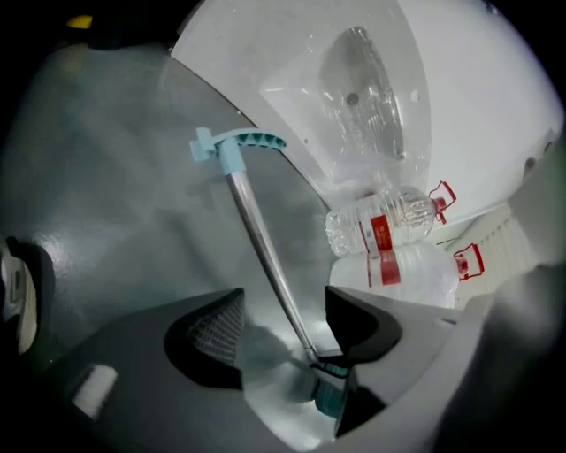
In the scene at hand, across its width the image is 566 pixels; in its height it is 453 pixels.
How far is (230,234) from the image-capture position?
0.223 meters

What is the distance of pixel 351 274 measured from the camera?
427mm

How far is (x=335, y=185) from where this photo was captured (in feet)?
1.850

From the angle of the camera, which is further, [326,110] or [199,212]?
[326,110]

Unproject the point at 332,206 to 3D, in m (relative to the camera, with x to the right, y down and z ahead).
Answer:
(0.251, -0.106, 0.689)

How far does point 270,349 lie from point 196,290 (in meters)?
0.187

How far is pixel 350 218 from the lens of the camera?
49.7 centimetres

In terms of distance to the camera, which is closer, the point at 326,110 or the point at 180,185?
the point at 180,185

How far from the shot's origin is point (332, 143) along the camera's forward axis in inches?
16.01

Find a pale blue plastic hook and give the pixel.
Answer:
[232, 146]

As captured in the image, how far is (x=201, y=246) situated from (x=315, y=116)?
453mm

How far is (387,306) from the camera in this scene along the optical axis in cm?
5.1

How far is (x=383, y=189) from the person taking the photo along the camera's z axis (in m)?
0.515

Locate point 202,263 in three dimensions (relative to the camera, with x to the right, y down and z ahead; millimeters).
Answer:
(-121, 54, 172)

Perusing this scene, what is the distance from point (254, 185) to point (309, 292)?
33.4 cm

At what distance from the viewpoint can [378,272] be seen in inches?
14.51

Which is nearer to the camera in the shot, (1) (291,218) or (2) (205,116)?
(2) (205,116)

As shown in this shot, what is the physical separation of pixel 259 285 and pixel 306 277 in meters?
0.175
